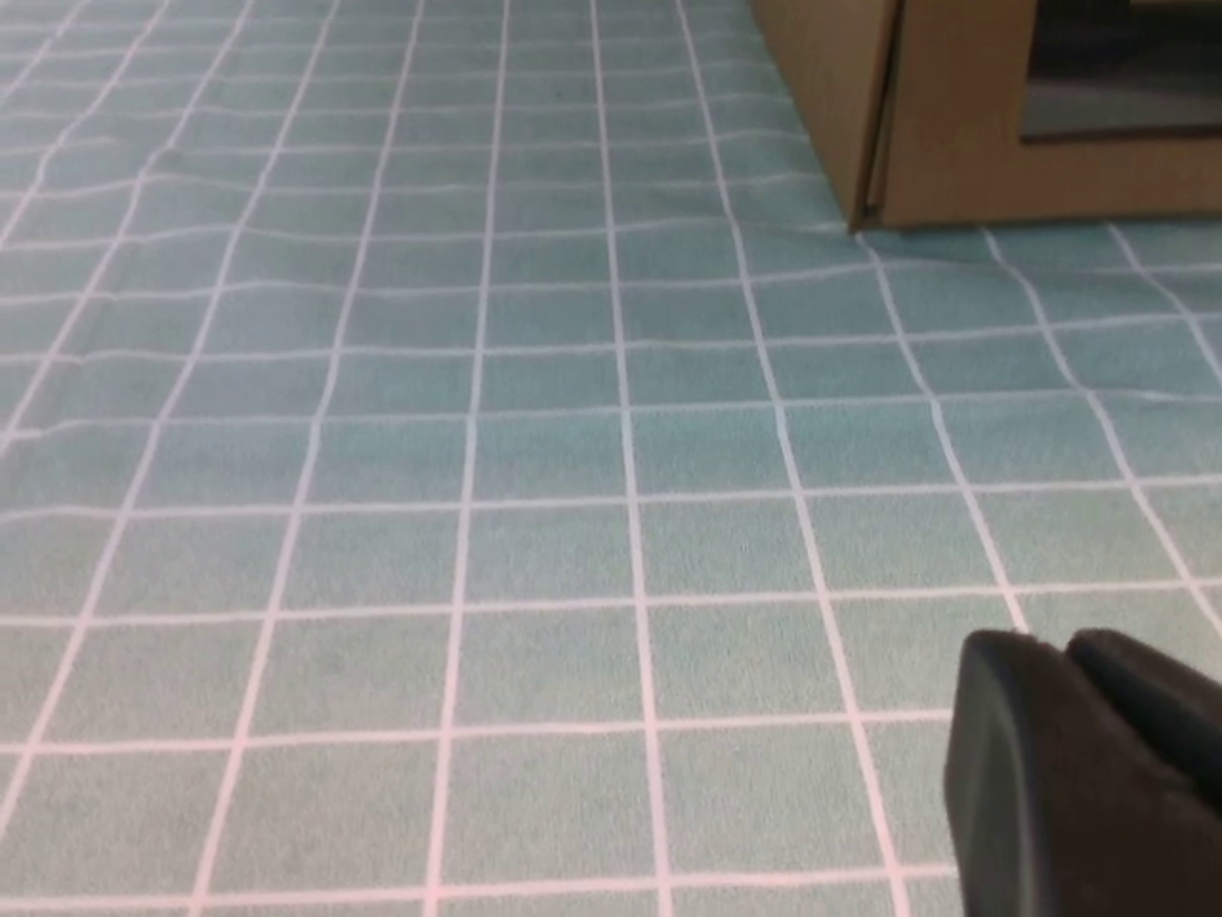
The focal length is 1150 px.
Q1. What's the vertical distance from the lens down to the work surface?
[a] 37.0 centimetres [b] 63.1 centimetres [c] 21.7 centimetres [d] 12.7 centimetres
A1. c

